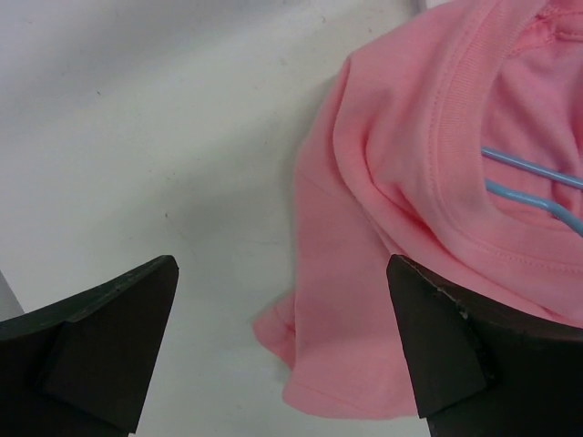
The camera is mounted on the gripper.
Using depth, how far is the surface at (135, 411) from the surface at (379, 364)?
14.6 centimeters
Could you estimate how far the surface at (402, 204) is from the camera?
17.0 centimeters
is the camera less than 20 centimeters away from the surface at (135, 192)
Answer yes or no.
no
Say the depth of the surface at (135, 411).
11.1 centimeters
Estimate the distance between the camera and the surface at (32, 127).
25.5 centimeters
